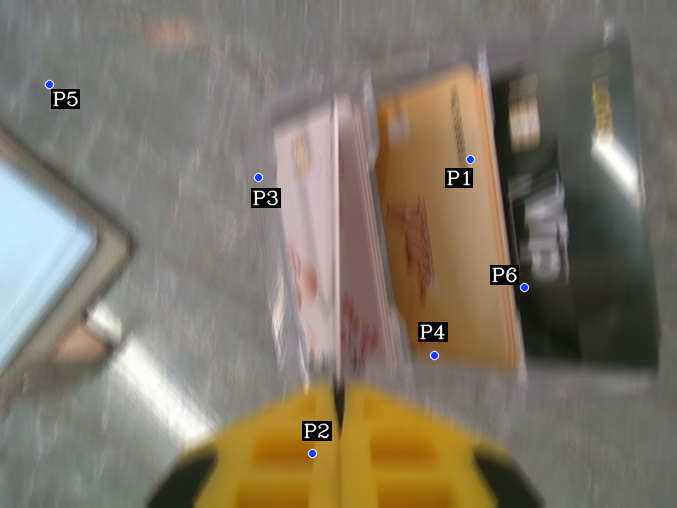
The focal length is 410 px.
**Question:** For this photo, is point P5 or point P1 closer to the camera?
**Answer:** Point P1

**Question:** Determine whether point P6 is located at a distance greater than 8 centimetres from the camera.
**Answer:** Yes

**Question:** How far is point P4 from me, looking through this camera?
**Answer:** 13.5 centimetres

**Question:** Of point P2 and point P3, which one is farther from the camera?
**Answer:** Point P3

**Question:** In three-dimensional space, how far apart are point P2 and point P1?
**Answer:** 8.8 centimetres

